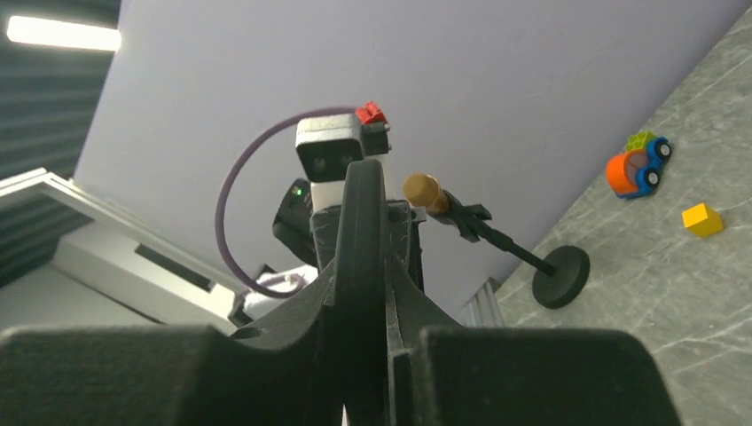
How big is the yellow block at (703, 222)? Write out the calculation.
True size: about 3.4 cm
Opposite edges: (696, 206), (709, 234)
Size in the image = sqrt((709 - 696)^2 + (234 - 206)^2) = 31 px
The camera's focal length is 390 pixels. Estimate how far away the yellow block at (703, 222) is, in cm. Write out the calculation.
Distance = focal length * true size / size in the image = 390 * 3.4 / 31 = 42.8 cm
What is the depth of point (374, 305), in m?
0.096
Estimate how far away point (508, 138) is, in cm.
70.9
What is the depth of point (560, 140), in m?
0.702
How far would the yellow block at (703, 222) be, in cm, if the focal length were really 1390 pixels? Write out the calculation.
Distance = focal length * true size / size in the image = 1390 * 3.4 / 31 = 152.5 cm
